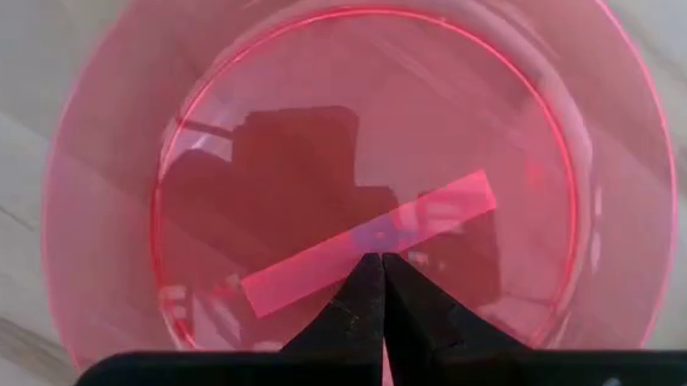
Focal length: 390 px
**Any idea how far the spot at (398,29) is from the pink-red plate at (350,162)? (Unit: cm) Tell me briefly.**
The distance of the spot at (398,29) from the pink-red plate at (350,162) is about 3.9cm.

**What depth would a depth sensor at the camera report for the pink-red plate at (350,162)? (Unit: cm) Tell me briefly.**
The pink-red plate at (350,162) sits 11.1cm from the camera.

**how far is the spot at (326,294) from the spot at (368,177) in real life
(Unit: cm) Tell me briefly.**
The spot at (368,177) and the spot at (326,294) are 3.6cm apart.

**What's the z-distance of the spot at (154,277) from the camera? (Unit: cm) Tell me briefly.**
The spot at (154,277) is at a depth of 10.7cm.

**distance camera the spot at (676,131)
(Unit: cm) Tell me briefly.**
The camera is separated from the spot at (676,131) by 12.2cm.

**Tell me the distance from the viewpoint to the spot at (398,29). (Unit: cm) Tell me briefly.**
The depth of the spot at (398,29) is 10.9cm.

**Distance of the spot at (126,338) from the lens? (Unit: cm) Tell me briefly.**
The spot at (126,338) sits 10.7cm from the camera.

